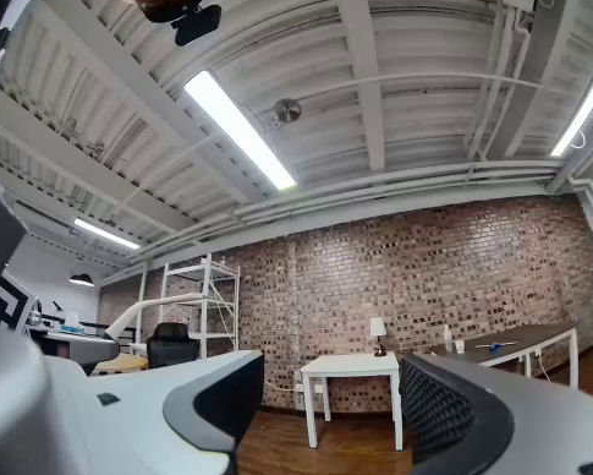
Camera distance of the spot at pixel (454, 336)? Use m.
1.32 metres.

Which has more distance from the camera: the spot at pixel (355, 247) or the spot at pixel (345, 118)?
The spot at pixel (355, 247).

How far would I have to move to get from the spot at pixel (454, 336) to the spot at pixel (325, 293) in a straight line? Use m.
1.54 metres.

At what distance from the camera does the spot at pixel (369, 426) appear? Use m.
1.20 metres.

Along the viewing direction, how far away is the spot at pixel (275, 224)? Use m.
2.88 metres.

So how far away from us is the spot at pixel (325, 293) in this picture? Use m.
2.12 metres.

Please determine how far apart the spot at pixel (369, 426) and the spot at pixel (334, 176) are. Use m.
3.02 metres.

